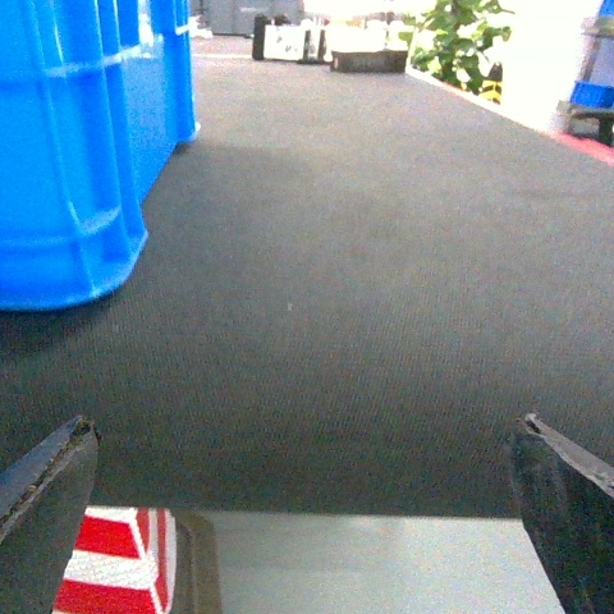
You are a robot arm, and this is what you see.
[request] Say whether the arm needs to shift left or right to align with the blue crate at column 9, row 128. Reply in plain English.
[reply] For alignment with the blue crate at column 9, row 128, the direction of travel is left.
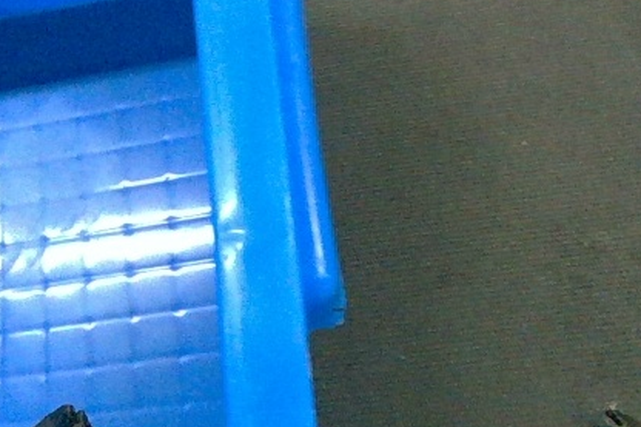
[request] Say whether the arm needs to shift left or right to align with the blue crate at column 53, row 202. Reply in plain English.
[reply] For alignment with the blue crate at column 53, row 202, the direction of travel is left.
